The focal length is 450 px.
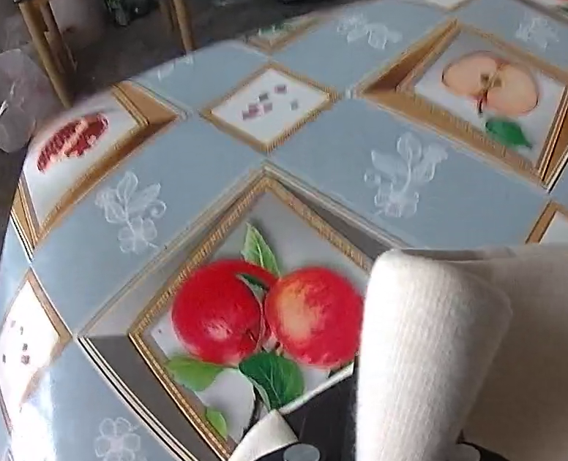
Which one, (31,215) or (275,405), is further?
(31,215)

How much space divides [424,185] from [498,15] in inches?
8.62

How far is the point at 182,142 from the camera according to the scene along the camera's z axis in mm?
270

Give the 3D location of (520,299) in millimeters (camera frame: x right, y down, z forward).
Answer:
(82, 24, 141)

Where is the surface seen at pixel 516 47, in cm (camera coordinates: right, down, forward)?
(17.1, -14.6, 29.3)

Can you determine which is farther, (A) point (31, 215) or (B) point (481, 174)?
(A) point (31, 215)

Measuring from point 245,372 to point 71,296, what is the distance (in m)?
0.105

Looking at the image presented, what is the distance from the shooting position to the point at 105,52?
1.328 m

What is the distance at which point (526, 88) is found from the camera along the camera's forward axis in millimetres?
263

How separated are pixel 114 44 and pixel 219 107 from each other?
4.322 ft

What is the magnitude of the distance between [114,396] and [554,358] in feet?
0.586

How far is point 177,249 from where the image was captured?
22.2 cm

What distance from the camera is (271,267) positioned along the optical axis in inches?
8.20

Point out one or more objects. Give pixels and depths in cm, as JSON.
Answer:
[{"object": "fruit-patterned tablecloth", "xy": [305, 139], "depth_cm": 25.6}]

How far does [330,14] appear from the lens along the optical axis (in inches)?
13.50

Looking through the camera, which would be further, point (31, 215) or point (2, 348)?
point (31, 215)

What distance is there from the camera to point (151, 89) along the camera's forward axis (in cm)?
31.4

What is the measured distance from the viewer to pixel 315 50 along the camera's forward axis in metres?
0.311
